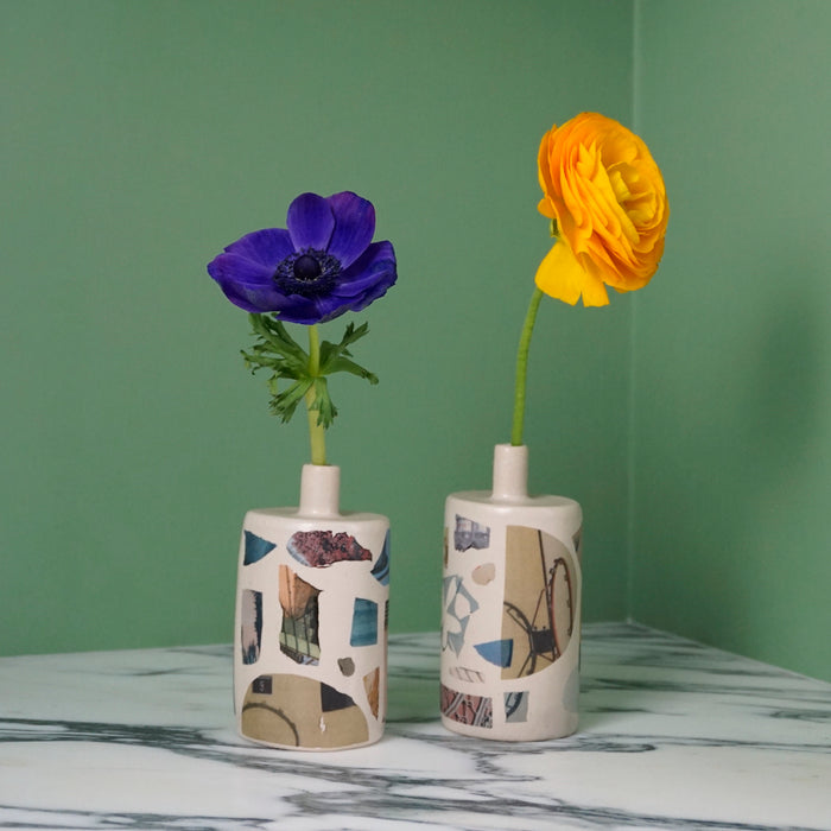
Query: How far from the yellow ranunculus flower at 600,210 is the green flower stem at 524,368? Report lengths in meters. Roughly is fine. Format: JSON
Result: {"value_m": 0.08}
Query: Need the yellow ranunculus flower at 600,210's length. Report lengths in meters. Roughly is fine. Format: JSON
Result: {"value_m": 0.08}
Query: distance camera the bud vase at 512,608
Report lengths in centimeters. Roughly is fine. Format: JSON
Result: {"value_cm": 76}
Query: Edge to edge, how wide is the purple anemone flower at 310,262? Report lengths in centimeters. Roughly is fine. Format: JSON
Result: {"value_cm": 7}
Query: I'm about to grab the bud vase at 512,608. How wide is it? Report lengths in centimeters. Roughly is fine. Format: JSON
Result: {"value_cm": 6}
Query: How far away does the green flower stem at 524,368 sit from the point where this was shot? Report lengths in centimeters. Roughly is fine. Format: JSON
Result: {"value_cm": 80}
